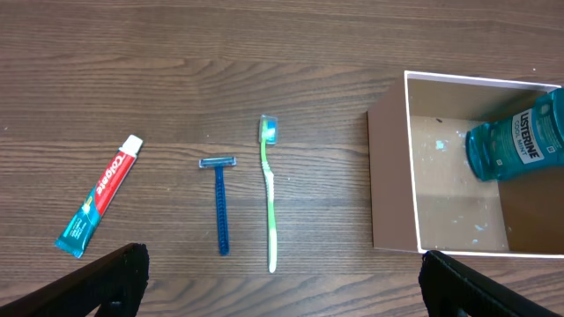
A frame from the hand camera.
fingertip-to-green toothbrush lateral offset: 1.8 cm to the left
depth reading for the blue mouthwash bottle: 32.6 cm
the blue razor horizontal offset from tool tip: 7.9 cm to the left
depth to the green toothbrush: 36.8 cm
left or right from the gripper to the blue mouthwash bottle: right
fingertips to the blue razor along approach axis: 23.4 cm
